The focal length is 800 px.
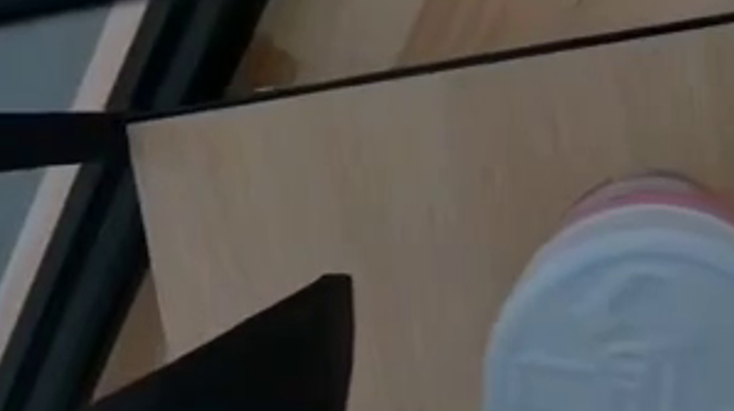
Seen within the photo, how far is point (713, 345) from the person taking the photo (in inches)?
3.13

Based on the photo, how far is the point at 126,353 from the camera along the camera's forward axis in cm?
25.0

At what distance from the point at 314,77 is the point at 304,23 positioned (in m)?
0.015

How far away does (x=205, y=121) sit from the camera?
181 mm

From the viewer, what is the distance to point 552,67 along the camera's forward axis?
0.154 meters

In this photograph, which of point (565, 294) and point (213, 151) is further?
point (213, 151)

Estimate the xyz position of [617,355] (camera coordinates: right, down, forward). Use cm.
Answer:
(2.7, 1.6, 8.3)

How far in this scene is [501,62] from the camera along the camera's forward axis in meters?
0.158

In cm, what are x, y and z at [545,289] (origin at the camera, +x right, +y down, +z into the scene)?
(2.0, 0.9, 8.7)

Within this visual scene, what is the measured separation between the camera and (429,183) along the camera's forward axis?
0.166 meters

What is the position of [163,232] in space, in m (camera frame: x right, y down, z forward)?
(-0.043, 0.006, 0.188)

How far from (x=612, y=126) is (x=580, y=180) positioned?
0.013 metres

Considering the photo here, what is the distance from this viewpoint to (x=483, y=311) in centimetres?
16.5

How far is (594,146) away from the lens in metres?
0.153

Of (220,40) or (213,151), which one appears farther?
(220,40)

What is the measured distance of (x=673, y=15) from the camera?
0.186 metres

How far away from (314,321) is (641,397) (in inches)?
1.45

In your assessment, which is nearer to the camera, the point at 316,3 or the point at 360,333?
the point at 360,333

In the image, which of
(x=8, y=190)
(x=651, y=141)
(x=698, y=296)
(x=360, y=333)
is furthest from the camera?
(x=8, y=190)

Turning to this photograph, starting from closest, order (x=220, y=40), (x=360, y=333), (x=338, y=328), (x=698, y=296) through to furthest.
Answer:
(x=698, y=296)
(x=338, y=328)
(x=360, y=333)
(x=220, y=40)

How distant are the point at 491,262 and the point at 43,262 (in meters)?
0.130

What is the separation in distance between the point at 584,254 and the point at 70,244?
176 millimetres
